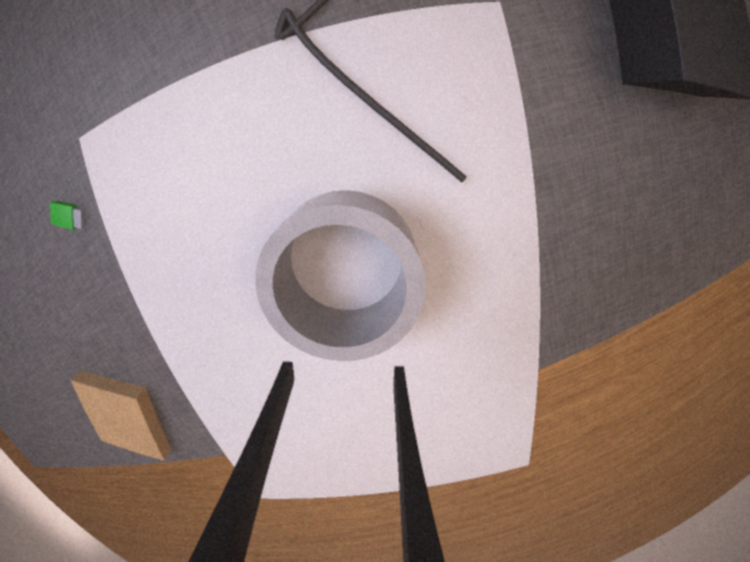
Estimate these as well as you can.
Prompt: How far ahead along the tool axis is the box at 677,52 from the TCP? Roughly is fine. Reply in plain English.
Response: That'd be 5 cm.

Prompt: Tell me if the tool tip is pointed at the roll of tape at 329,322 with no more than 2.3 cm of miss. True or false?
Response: False.

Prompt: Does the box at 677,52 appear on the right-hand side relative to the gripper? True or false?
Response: True.

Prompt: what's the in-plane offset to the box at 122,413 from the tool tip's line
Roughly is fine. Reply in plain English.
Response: Correction is 25 cm left and 15 cm down.

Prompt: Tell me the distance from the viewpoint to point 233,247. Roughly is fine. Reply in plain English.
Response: I'd say 24 cm.

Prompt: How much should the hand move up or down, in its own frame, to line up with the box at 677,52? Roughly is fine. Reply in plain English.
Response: Just 16 cm up.

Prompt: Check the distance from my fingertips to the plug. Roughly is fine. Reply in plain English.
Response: About 28 cm straight-line.

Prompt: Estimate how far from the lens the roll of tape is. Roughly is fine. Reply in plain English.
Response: 24 cm, roughly.

